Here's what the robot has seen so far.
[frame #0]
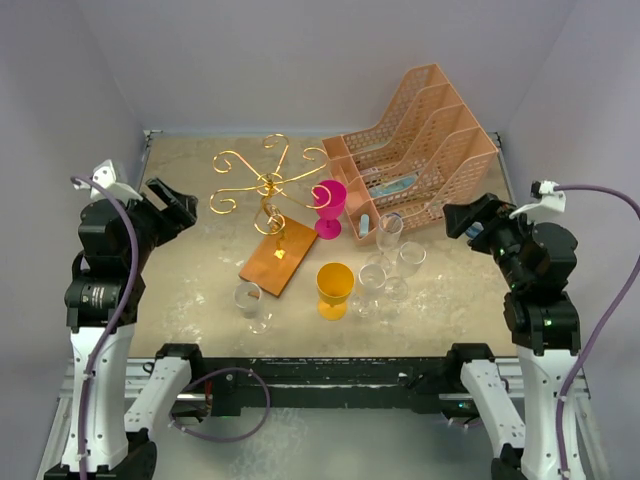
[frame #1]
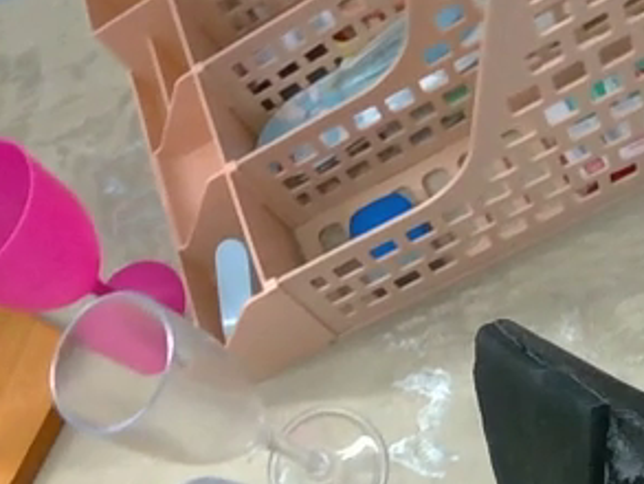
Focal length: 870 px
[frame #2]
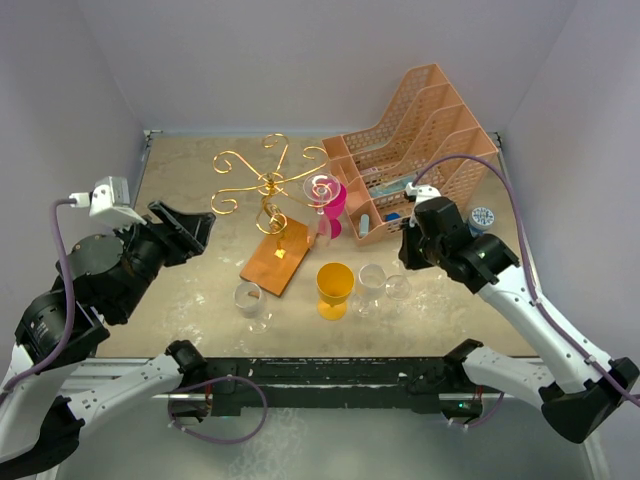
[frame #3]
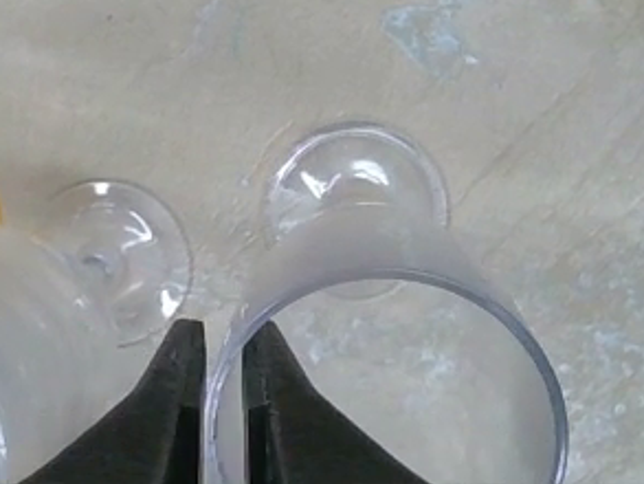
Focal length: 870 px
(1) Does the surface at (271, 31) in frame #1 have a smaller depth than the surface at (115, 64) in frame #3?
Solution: no
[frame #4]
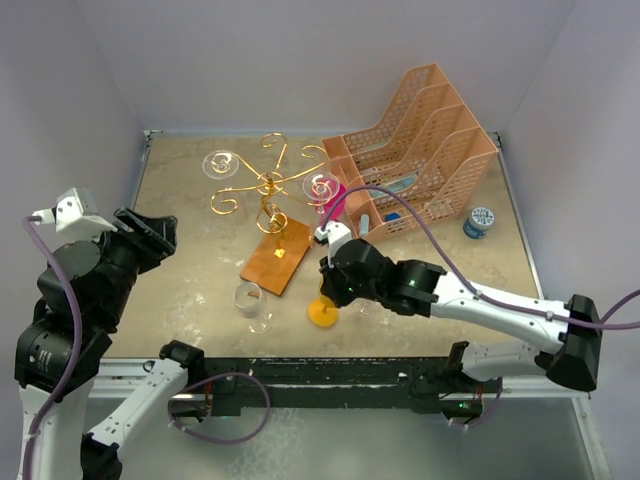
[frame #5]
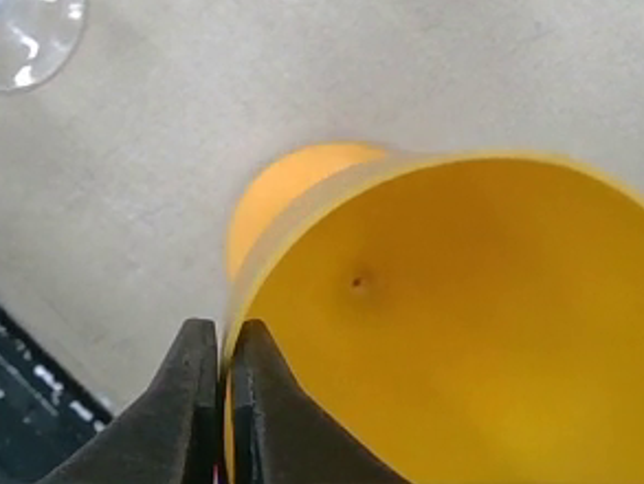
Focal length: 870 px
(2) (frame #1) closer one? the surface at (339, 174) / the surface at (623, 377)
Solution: the surface at (623, 377)
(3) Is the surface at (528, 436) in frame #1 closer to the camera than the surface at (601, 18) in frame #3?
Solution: yes
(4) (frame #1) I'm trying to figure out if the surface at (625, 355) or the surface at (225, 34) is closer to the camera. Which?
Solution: the surface at (625, 355)
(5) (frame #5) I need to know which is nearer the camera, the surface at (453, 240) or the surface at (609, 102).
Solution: the surface at (453, 240)
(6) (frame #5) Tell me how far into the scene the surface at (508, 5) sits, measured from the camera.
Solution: approximately 29.5 cm
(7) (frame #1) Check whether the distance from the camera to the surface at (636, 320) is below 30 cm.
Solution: no
